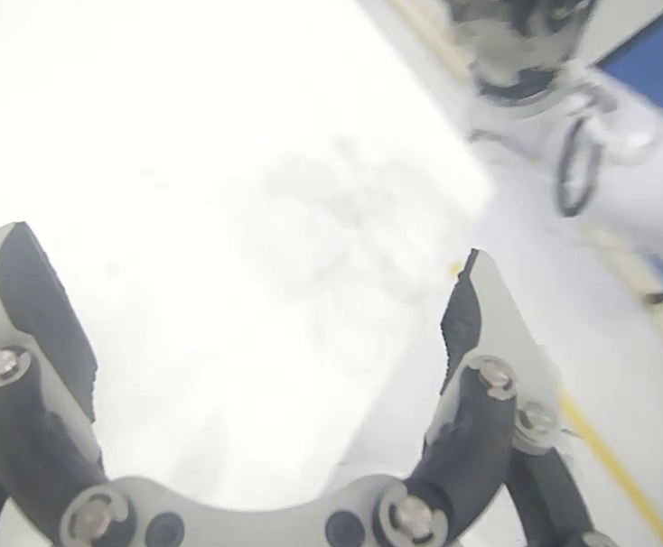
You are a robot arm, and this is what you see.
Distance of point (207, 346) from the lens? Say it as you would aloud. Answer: Twenty-seven centimetres
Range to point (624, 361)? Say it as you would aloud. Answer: Two hundred fifty-one centimetres
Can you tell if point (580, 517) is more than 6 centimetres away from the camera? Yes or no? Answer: Yes
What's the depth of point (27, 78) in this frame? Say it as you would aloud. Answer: Twenty-five centimetres
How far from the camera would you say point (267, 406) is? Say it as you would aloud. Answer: Twenty-nine centimetres
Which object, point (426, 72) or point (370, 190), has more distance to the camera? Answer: Point (426, 72)
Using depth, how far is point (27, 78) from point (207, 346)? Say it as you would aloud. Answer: Twenty-two centimetres
